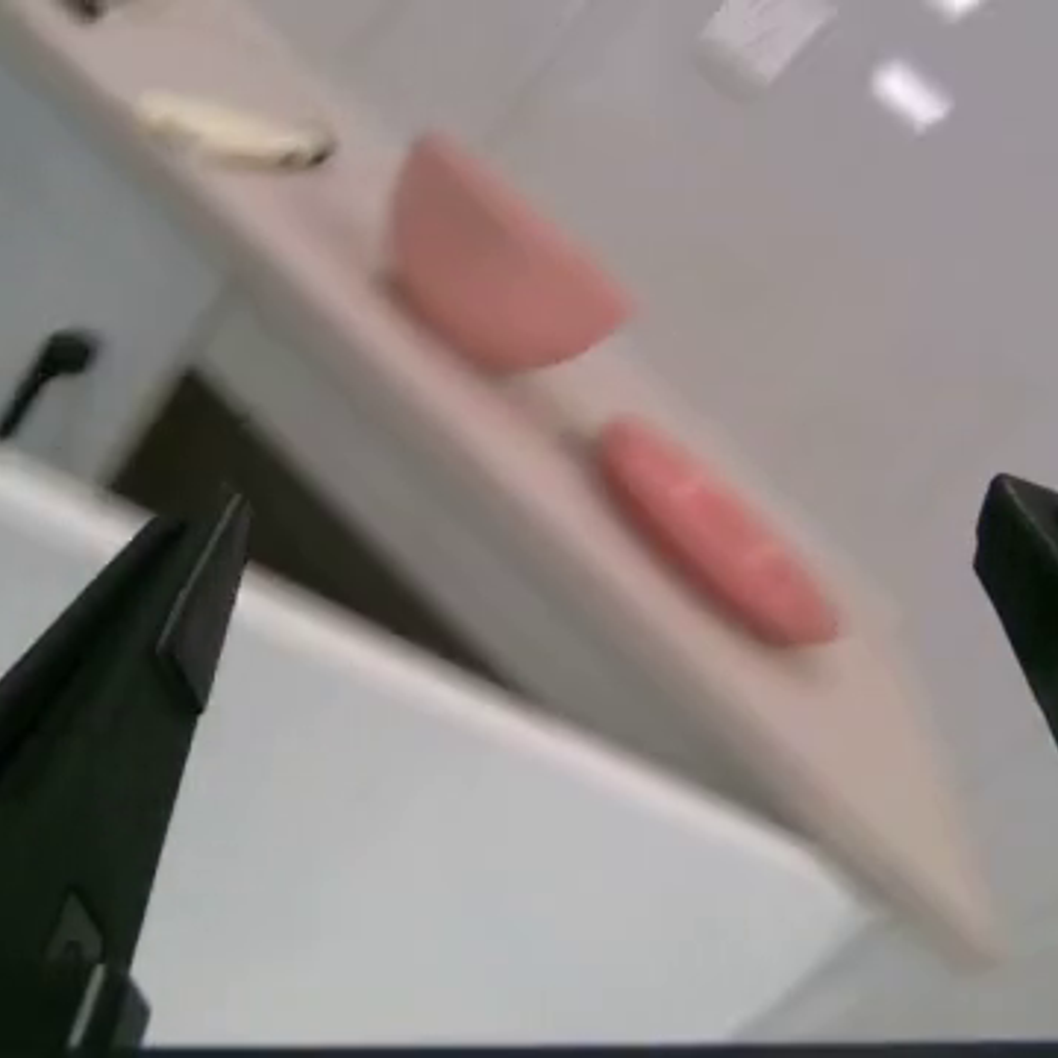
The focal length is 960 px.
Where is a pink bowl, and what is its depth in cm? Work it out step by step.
Pixel: (506, 289)
Edge pixels: (397, 195), (578, 350)
Size in the image = sqrt((578 - 397)**2 + (350 - 195)**2) = 238 px
Real size ~ 12.0 cm
Distance from the camera = focal length * real size / size in the image = 960 * 12.0 / 238 = 48.4 cm
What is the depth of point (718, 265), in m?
0.952
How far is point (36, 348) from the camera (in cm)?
47.7
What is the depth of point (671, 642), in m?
0.385
